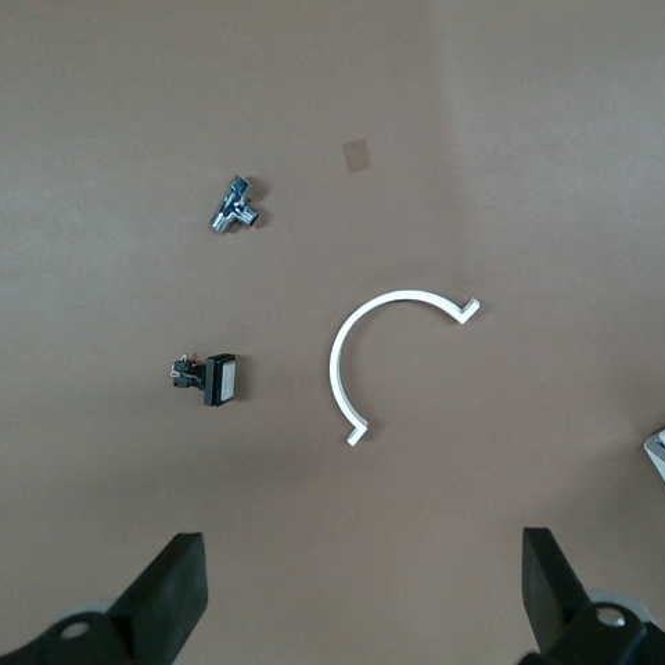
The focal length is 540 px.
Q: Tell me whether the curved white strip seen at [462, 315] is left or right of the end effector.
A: Right
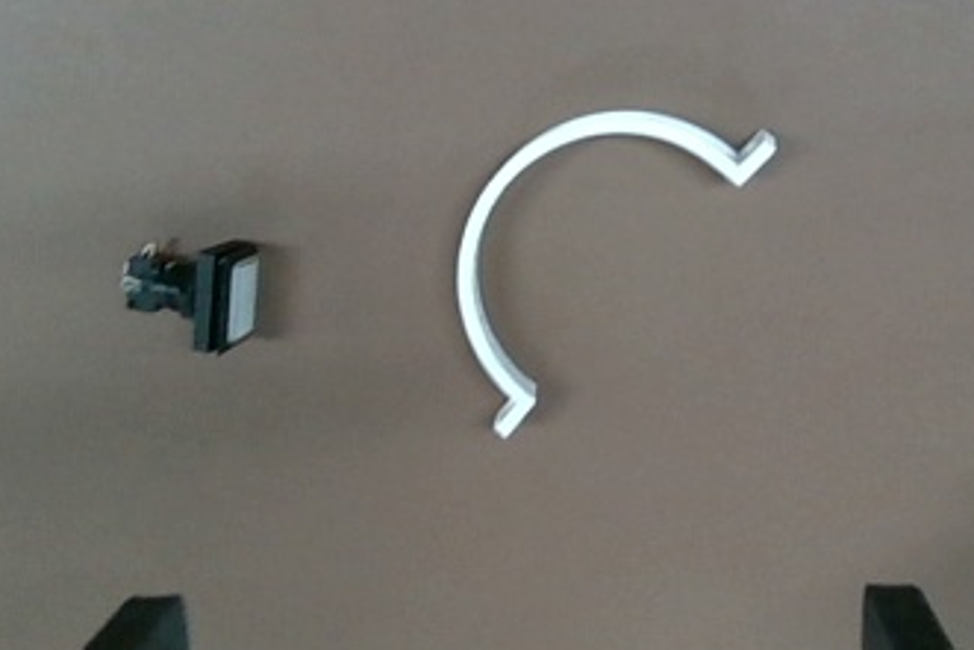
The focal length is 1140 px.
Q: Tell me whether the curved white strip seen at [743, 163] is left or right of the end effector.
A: Right
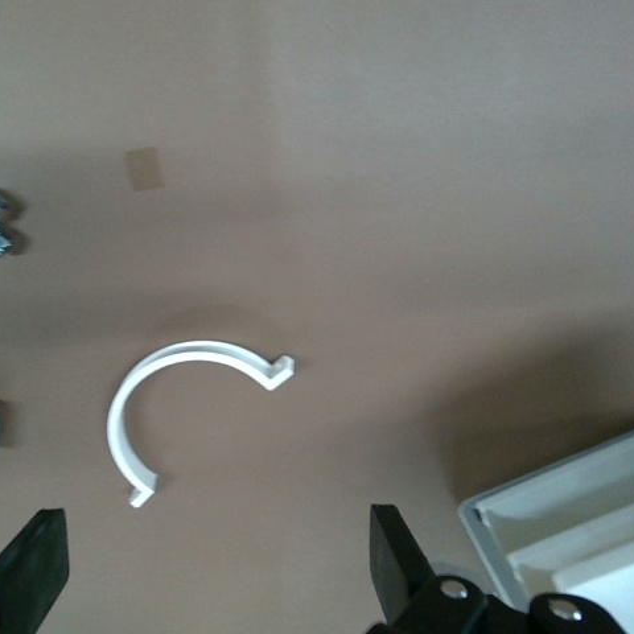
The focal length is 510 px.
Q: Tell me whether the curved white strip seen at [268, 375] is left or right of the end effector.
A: Right
